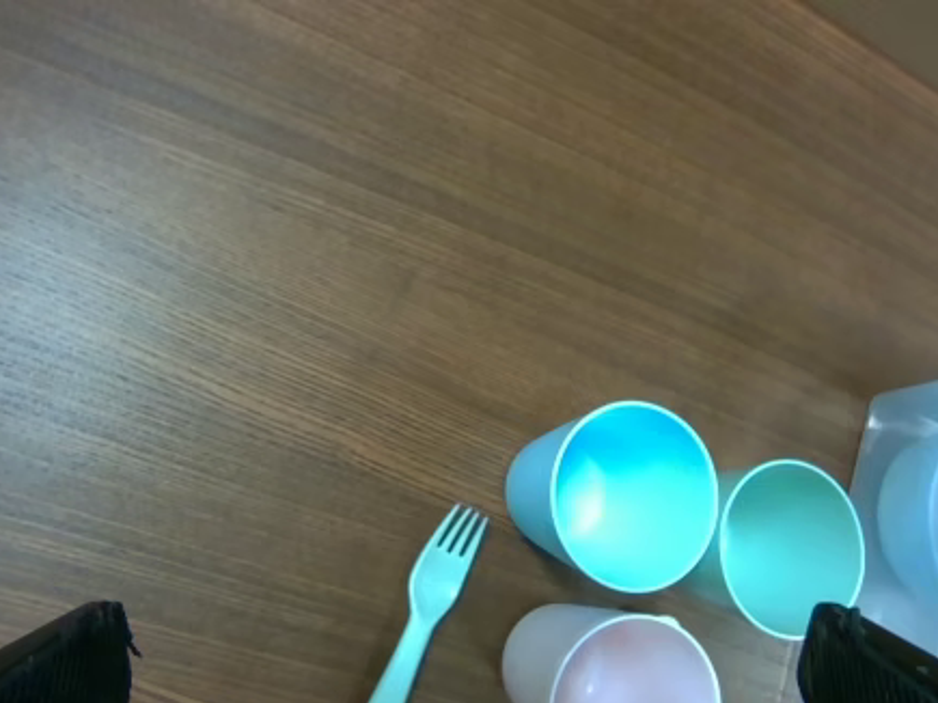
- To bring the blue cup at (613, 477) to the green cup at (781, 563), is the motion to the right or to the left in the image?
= right
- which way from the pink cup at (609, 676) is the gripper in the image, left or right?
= left
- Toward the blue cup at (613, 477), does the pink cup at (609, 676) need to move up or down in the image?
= up
